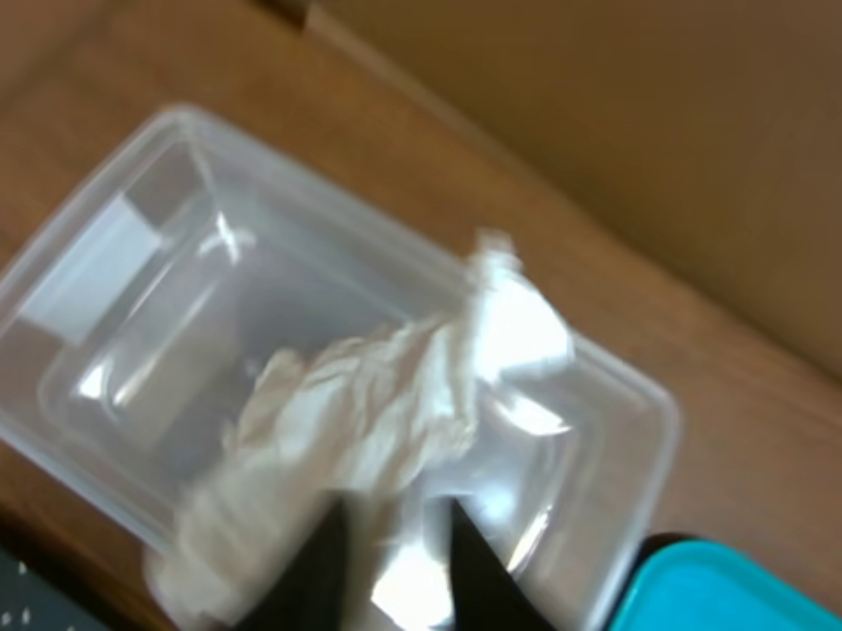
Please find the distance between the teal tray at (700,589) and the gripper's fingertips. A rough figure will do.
Roughly 14in
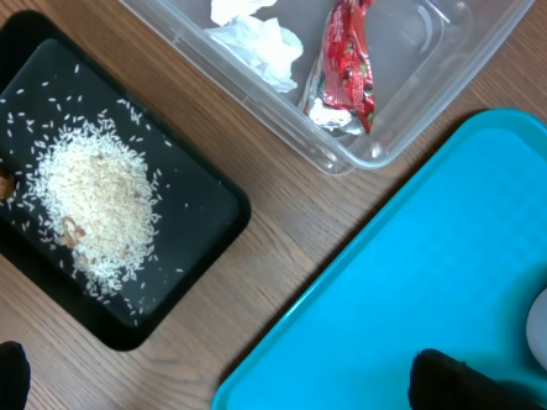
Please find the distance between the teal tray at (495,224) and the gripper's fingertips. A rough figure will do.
Roughly 15in
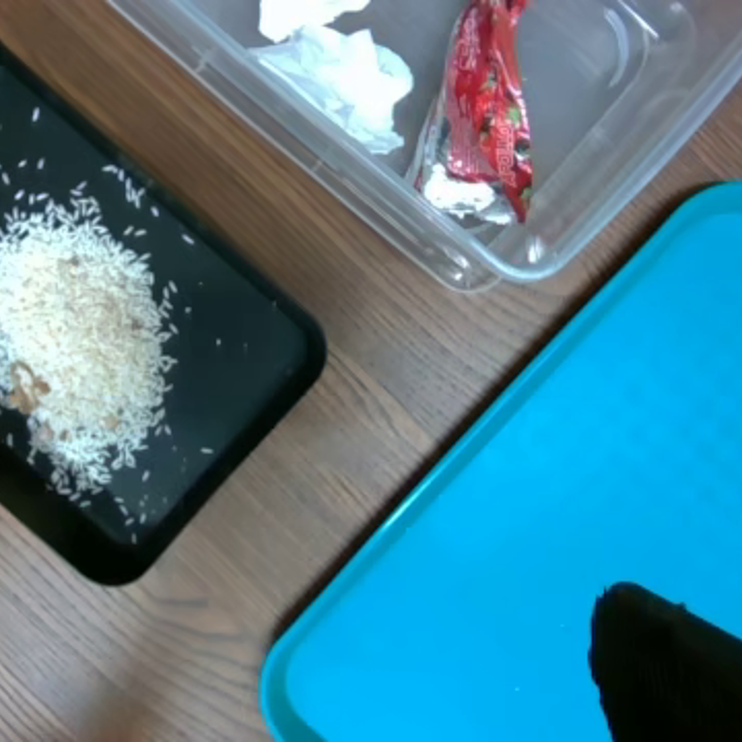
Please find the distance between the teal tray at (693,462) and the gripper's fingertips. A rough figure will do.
Roughly 14in
